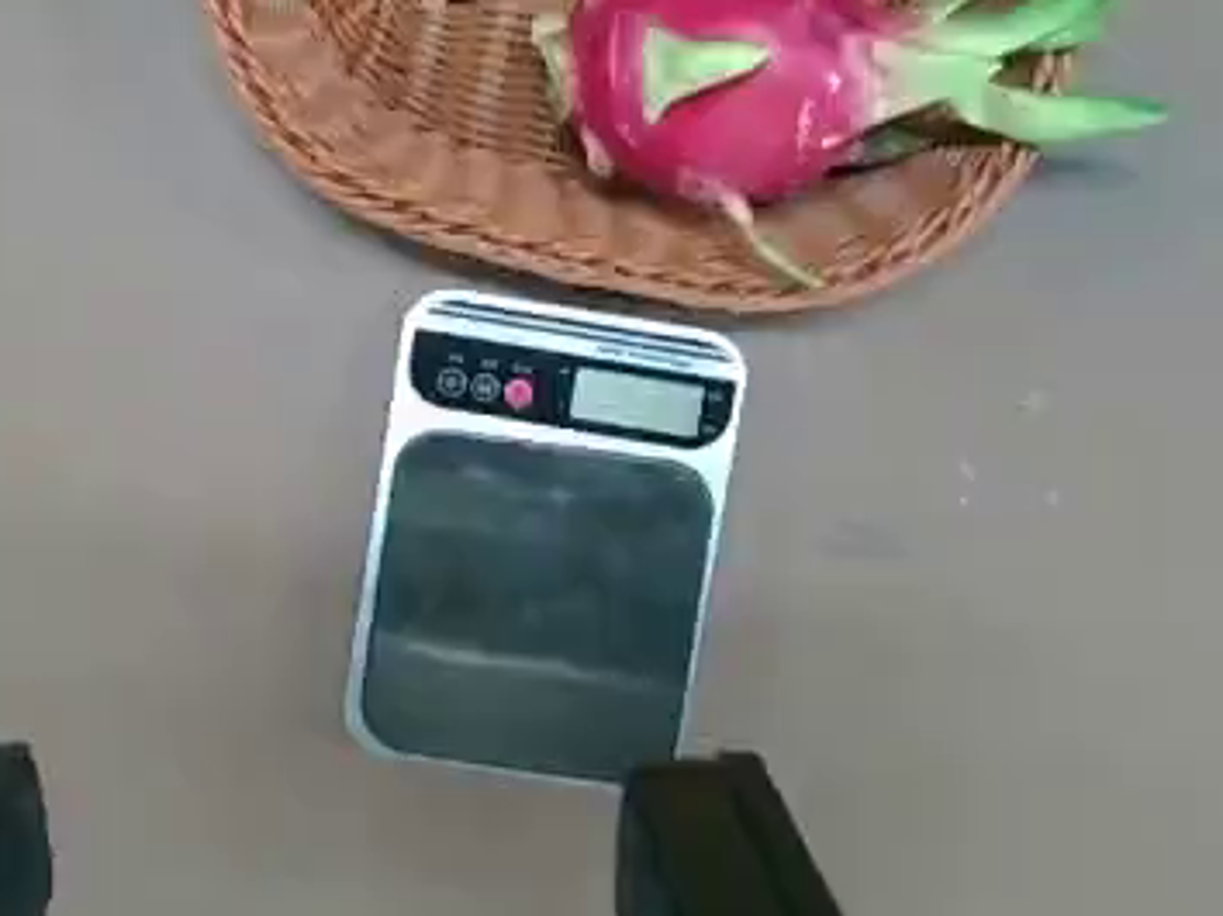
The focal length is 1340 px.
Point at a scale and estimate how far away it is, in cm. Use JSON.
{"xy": [564, 440], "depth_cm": 57.4}
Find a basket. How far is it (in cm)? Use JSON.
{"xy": [395, 88], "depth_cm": 57.8}
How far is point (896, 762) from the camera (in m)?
0.600
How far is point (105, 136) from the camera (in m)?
0.589
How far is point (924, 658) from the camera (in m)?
0.596
